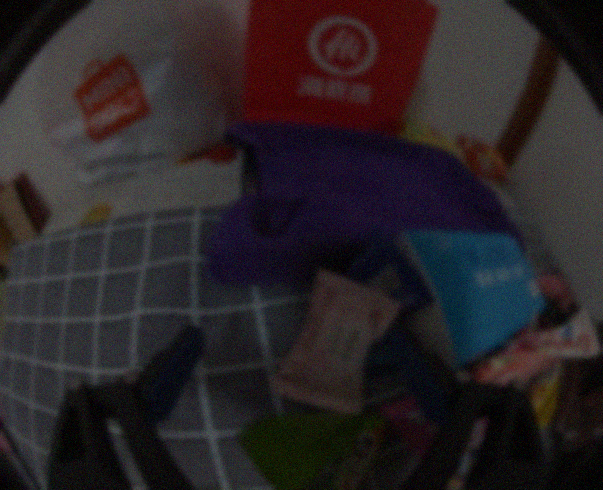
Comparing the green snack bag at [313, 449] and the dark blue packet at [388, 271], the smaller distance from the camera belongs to the green snack bag.
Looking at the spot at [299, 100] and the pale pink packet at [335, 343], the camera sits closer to the pale pink packet at [335, 343].
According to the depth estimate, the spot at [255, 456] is 2.6 inches from the camera.
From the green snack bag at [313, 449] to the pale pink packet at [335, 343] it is 2.4 inches.
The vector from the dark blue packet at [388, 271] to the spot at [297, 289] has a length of 2.5 inches.
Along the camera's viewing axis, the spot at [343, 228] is 7.6 inches out.
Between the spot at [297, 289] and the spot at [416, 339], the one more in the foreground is the spot at [416, 339].
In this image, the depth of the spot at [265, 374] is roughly 4.9 inches.
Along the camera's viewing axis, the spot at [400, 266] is 4.6 inches out.
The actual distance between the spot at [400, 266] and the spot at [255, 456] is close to 4.6 inches.
